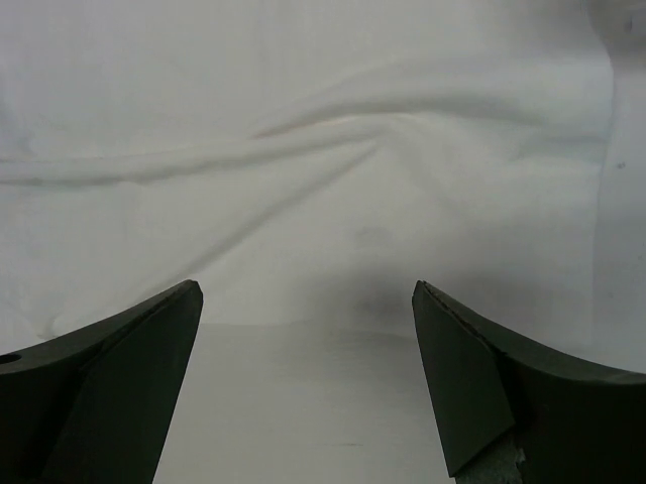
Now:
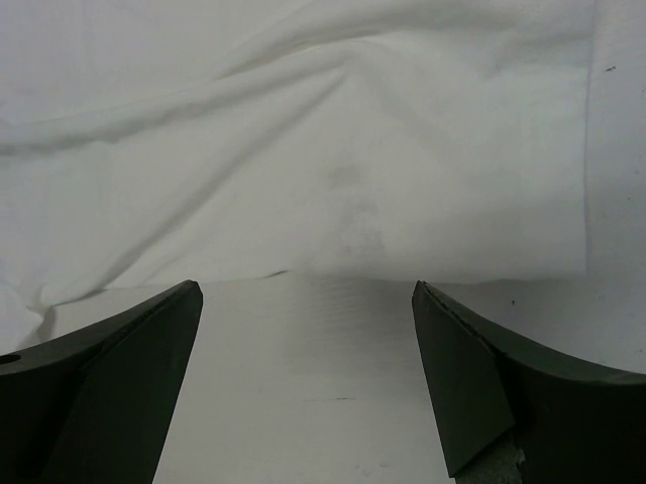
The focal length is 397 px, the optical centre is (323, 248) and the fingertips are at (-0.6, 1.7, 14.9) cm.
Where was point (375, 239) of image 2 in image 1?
[395, 297]
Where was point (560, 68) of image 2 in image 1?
[577, 161]
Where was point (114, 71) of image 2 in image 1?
[150, 119]
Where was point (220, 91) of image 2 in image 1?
[256, 149]
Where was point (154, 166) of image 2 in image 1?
[183, 212]
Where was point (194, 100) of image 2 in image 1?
[228, 155]
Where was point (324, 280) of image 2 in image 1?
[342, 331]
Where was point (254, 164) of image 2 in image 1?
[283, 218]
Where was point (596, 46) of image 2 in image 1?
[610, 147]
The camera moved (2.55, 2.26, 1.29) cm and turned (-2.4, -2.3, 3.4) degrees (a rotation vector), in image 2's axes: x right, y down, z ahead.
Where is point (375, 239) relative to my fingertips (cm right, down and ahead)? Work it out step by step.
Match in image 1: (395, 297)
Lens distortion: small
Corrected for the turn = (395, 297) rotated by (2.4, 2.3, -3.4) degrees = (414, 276)
Shift in x = 414 - 375 = 39 px
Pixels from centre = 414 - 323 = 91 px
Depth = (focal length · move right - pixels from centre · move ahead) / shift = (397 · 2.55 - 91 · 1.29) / 39 = (1012.35 - 117.39) / 39 = 894.96 / 39 = 22.9 cm
Right of the camera = (x - centre x) · depth / focal length = (375 - 323) · 22.9 / 397 = 3.0 cm
Down from the camera = (y - centre y) · depth / focal length = (239 - 248) · 22.9 / 397 = -0.5 cm
Offset = (right, down, depth) - fingertips = (3.0, -0.5, 22.9) - (-0.6, 1.7, 14.9) = (3.6, -2.2, 8.0) cm
Between the fingers? no
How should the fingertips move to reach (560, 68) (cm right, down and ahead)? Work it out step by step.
Match in image 1: (577, 161)
Lens distortion: small
Corrected for the turn = (577, 161) rotated by (2.4, 2.3, -3.4) degrees = (597, 125)
Shift in y = 125 - 68 = 57 px
Pixels from centre = 125 - 248 = -123 px
Depth = (focal length · move down - pixels from centre · move ahead) / shift = (397 · 2.26 - (-123) · 1.29) / 57 = (897.22 - (-158.67)) / 57 = 1055.89 / 57 = 18.5 cm
Right of the camera ≈ 11.2 cm
Down from the camera ≈ -8.6 cm
Offset = (right, down, depth) - fingertips = (11.2, -8.6, 18.5) - (-0.6, 1.7, 14.9) = (11.8, -10.3, 3.6) cm
Between the fingers? no
